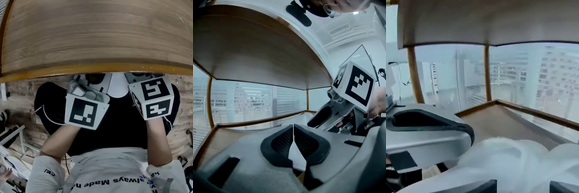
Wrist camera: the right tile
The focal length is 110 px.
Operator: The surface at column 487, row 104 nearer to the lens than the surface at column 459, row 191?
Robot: no
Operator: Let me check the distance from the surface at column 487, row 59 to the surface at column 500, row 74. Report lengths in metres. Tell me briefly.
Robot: That's roughly 0.207 meters.
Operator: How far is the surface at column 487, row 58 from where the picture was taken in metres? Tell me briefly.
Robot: The surface at column 487, row 58 sits about 0.405 meters away.
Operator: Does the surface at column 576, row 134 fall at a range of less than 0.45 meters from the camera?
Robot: yes
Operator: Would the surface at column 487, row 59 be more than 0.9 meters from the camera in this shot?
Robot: no
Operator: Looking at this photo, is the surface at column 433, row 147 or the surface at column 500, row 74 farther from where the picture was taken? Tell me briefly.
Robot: The surface at column 500, row 74.
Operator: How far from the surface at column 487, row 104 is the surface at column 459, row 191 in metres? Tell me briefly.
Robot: Around 0.374 meters, point to point.
